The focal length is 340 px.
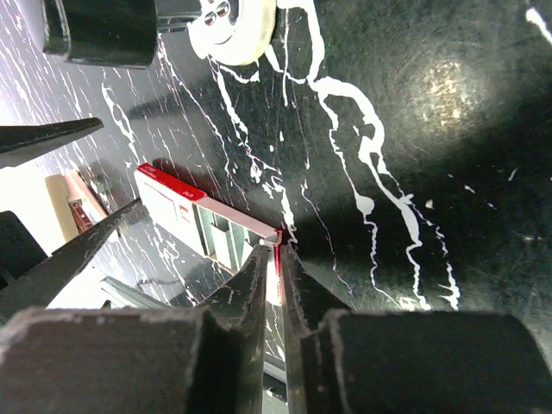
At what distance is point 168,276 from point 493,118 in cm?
29.7

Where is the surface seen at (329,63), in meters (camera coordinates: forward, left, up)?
(0.097, -0.014, 0.042)

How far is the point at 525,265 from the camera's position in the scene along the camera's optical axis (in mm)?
82

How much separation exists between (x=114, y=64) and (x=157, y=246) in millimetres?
232

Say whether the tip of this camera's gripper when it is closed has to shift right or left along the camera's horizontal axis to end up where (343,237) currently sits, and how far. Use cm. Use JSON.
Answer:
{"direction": "right", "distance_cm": 2.5}

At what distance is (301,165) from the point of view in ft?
0.41

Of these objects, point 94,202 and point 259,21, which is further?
point 94,202

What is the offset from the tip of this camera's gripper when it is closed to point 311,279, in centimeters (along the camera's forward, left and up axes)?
(-4.7, -1.2, -0.1)

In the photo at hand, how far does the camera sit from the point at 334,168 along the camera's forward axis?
4.44 inches

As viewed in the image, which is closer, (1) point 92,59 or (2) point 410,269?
(1) point 92,59

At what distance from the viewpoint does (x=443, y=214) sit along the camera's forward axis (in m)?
0.09

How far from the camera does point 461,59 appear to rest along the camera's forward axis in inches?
2.88

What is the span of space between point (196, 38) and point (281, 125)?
0.174ft

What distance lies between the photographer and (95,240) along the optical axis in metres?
0.20

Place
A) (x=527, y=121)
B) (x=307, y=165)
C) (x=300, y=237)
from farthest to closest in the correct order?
(x=300, y=237), (x=307, y=165), (x=527, y=121)

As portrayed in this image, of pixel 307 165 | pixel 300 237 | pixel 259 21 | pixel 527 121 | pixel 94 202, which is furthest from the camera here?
pixel 94 202

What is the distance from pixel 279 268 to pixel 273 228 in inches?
0.70

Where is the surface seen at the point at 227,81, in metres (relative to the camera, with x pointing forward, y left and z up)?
(0.133, 0.021, 0.051)

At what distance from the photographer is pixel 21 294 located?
0.16m

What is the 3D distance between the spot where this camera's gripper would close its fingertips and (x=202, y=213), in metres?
0.05

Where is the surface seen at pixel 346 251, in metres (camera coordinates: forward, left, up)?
(0.126, -0.025, -0.015)

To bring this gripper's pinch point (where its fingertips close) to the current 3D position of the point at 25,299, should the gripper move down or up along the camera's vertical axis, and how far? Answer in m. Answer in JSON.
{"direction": "down", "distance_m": 0.024}

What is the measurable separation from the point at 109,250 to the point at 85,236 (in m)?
0.31

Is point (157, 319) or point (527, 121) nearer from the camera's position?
point (157, 319)

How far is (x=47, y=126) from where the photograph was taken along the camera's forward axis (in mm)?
197

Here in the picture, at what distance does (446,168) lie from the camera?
0.09 m

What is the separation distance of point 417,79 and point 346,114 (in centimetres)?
2.4
